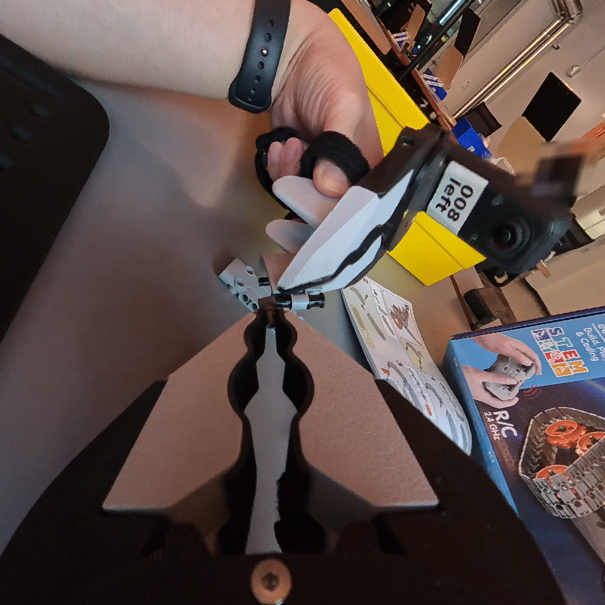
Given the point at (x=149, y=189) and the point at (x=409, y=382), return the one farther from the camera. point at (x=409, y=382)
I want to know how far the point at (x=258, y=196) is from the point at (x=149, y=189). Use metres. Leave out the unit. 0.107
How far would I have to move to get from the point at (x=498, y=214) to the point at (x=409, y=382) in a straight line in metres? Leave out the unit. 0.130
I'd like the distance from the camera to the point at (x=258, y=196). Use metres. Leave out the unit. 0.302
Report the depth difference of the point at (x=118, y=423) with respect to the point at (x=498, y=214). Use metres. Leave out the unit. -0.154
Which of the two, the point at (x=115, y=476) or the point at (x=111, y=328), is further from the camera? point at (x=111, y=328)
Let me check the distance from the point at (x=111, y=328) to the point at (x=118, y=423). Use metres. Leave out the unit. 0.084
